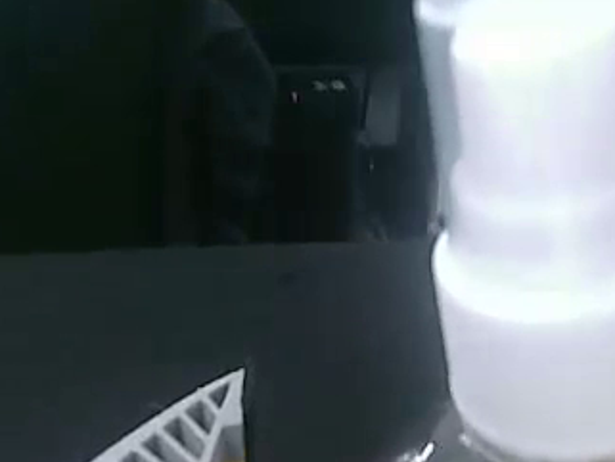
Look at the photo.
true distance the spot at column 66, row 146 to the spot at column 158, row 372: 35.6 centimetres
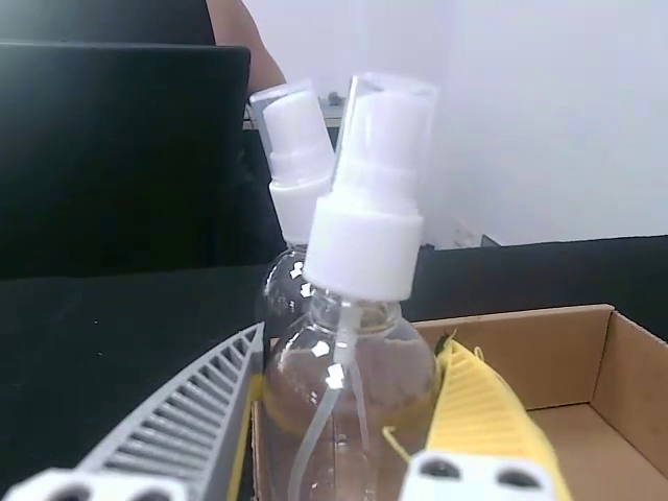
true distance the spot at column 467, row 238 to the spot at column 547, row 108: 53.0 centimetres
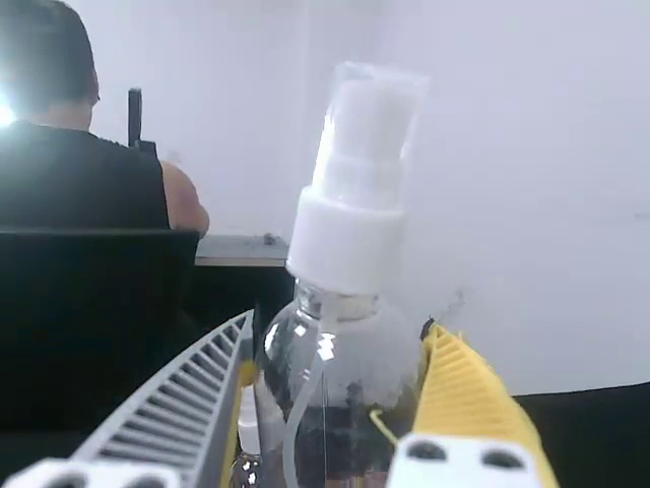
true distance the spot at column 550, row 328 to the spot at column 554, row 123: 46.2 centimetres
